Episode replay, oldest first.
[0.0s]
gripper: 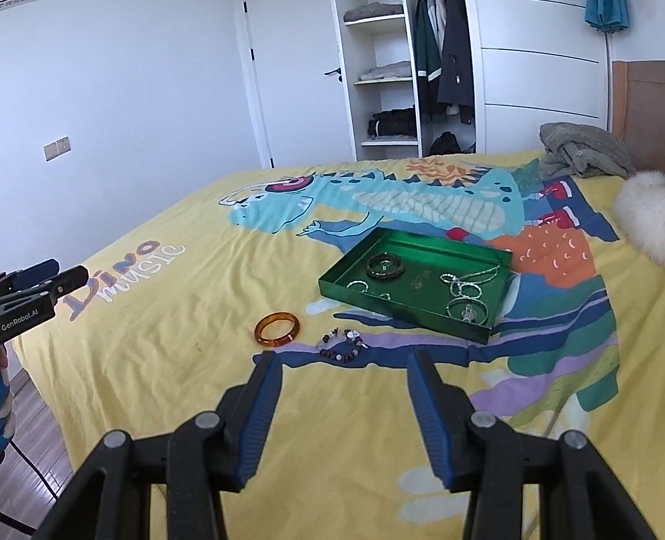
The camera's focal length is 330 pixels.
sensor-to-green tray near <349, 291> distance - 21 in.
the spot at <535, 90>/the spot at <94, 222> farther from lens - The spot at <94, 222>.
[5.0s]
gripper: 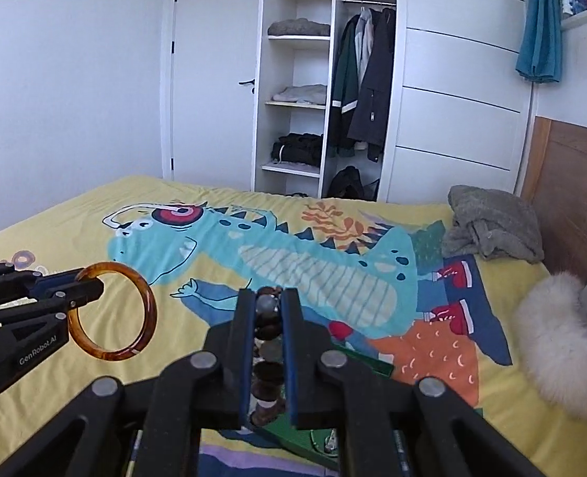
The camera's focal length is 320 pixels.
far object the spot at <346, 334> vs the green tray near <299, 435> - The spot at <346, 334>.
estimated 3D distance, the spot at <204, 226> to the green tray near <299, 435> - 30 in.
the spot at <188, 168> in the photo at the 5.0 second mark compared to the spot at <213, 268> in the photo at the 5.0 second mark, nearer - The spot at <213, 268> in the photo at the 5.0 second mark.
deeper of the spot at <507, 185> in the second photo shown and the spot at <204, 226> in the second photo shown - The spot at <507, 185> in the second photo shown.
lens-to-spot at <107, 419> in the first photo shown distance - 15 in.
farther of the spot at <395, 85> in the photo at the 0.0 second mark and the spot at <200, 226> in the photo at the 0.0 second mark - The spot at <395, 85> in the photo at the 0.0 second mark.
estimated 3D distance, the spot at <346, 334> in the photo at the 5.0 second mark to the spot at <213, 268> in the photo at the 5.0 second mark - 15 in.
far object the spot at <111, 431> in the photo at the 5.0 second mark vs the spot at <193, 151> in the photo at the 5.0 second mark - The spot at <193, 151> in the photo at the 5.0 second mark.
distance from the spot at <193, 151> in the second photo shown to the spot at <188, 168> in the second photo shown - 7 in.
